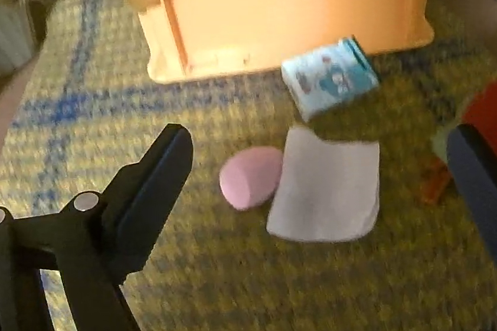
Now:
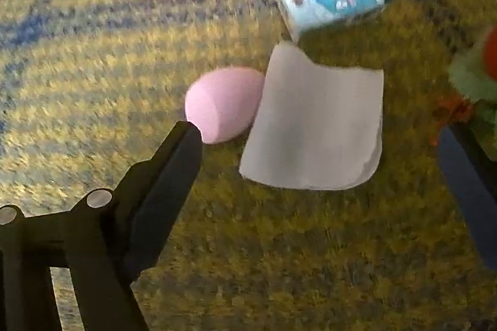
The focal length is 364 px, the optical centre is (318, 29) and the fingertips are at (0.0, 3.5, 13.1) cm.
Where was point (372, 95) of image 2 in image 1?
[370, 163]
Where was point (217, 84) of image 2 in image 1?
[245, 161]
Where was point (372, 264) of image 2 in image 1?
[375, 295]
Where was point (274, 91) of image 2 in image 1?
[291, 164]
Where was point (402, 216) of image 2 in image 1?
[397, 258]
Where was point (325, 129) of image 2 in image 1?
[333, 192]
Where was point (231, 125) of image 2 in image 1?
[258, 194]
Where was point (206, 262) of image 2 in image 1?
[244, 300]
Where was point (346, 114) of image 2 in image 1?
[349, 179]
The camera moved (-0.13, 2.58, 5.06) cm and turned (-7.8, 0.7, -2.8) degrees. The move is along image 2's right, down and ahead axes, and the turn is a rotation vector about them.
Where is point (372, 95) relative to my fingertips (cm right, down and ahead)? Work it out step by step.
In image 1: (370, 163)
Lens distortion: too large to triangulate
Depth ≈ 21.2 cm
Right of the camera = (x - centre x) · depth / focal length = (372 - 318) · 21.2 / 364 = 3.1 cm
Down from the camera = (y - centre y) · depth / focal length = (95 - 29) · 21.2 / 364 = 3.8 cm
Offset = (right, down, depth) - fingertips = (3.1, 3.8, 21.2) - (0.0, 3.5, 13.1) = (3.1, 0.3, 8.1) cm
Would the fingertips close on that exact spot? no
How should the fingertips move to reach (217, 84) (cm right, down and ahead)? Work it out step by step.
In image 1: (245, 161)
Lens distortion: too large to triangulate
Depth ≈ 18.6 cm
Right of the camera ≈ -5.4 cm
Down from the camera ≈ 2.9 cm
Offset = (right, down, depth) - fingertips = (-5.4, 2.9, 18.6) - (0.0, 3.5, 13.1) = (-5.4, -0.6, 5.5) cm
Would the fingertips close on that exact spot? no
